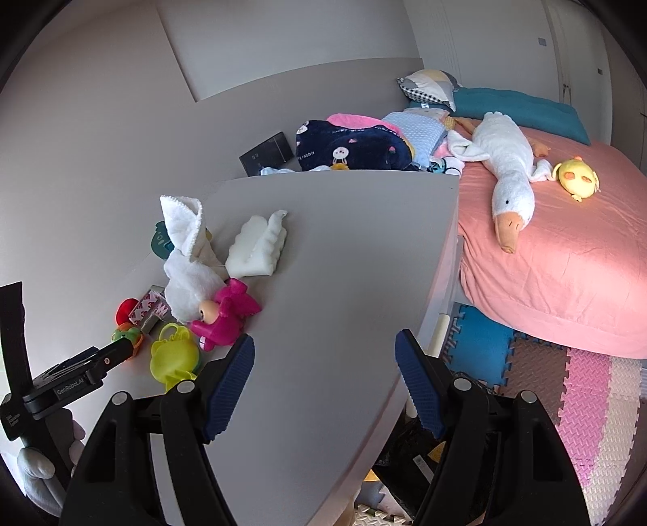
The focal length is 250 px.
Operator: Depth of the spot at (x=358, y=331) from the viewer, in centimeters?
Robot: ~17.8 cm
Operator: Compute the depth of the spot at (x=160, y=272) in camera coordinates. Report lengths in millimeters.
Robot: ~340 mm
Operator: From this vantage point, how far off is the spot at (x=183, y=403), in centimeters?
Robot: ~6.2 cm
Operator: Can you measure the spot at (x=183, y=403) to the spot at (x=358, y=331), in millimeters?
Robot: ~135 mm
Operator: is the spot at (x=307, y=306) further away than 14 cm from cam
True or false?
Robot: true
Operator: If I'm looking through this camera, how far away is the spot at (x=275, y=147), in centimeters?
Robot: ~61.8 cm
